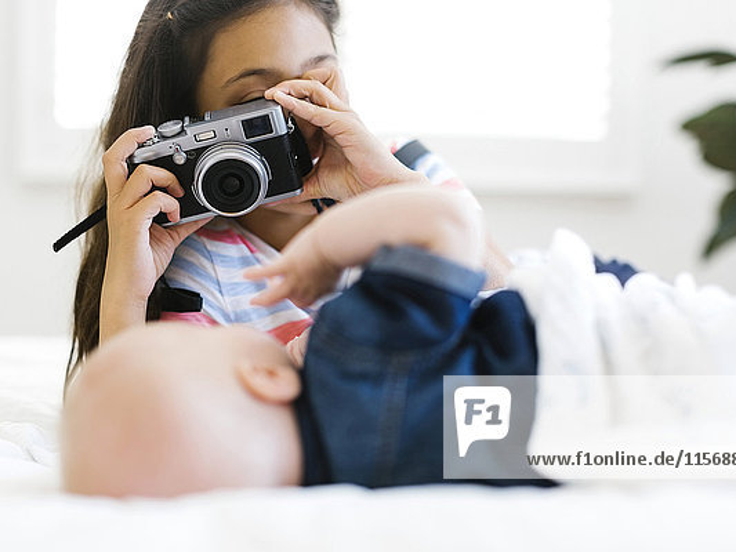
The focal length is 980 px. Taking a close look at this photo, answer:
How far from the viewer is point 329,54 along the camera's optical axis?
3.54 ft

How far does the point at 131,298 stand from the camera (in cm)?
98

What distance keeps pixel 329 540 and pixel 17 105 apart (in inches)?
81.8

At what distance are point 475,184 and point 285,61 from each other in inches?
55.3

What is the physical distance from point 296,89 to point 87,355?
38 centimetres

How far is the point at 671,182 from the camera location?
2490 mm

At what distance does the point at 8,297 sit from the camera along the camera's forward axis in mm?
2324

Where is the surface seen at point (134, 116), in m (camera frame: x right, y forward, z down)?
(-0.27, 1.14, -0.19)

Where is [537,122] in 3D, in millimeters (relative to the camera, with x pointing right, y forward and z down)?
(425, 2465, -385)

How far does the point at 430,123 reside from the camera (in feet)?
7.98

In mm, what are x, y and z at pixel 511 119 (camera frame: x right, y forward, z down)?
(358, 2455, -390)

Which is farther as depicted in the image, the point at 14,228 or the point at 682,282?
the point at 14,228

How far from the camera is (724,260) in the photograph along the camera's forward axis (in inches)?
97.8

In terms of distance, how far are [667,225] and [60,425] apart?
2160mm

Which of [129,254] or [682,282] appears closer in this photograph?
[682,282]

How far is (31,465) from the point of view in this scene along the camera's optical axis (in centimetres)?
76

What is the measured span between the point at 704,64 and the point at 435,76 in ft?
2.07

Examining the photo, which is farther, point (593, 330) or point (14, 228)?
point (14, 228)

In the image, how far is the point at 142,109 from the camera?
1.15 meters

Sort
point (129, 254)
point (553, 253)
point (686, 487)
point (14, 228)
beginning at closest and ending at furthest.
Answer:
point (686, 487) < point (553, 253) < point (129, 254) < point (14, 228)

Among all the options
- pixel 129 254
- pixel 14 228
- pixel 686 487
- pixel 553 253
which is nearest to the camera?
pixel 686 487

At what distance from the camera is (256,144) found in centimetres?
99

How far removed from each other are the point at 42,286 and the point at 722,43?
1798 mm
